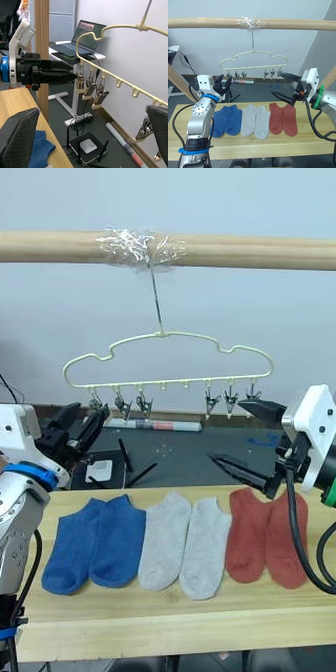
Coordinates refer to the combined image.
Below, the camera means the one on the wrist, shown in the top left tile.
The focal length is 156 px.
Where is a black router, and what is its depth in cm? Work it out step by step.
Position in the image: (88, 146)
Endpoints: (66, 145), (107, 152)
Size in pixels = √((107 − 66)² + (152 − 145)²) = 42 px
True size ≈ 29.2 cm
Depth = focal length × true size ÷ size in pixels = 156 × 29.2 ÷ 42 = 108.5 cm
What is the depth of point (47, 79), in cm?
28.7
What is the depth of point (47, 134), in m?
0.474
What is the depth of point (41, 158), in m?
0.398
